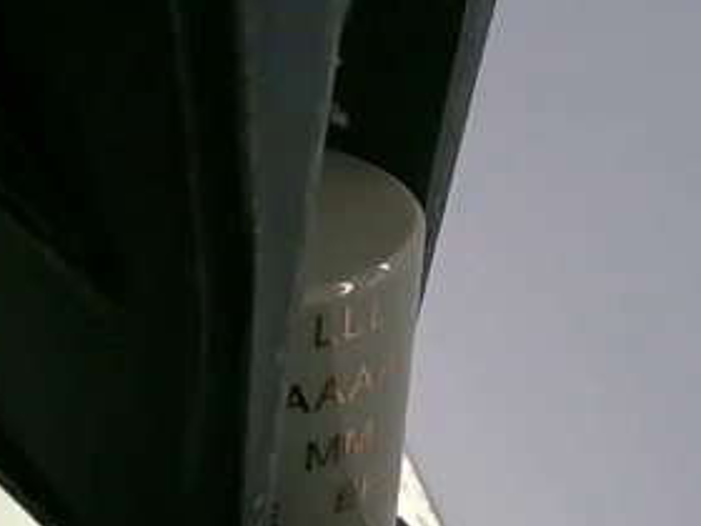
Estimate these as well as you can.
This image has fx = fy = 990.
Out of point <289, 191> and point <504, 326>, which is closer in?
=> Point <289, 191>
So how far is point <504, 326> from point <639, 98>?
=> 163 millimeters
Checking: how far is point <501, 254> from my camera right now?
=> 662 millimeters
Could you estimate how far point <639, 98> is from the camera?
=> 601 millimeters
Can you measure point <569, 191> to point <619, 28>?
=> 97 millimeters
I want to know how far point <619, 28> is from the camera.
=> 606 millimeters
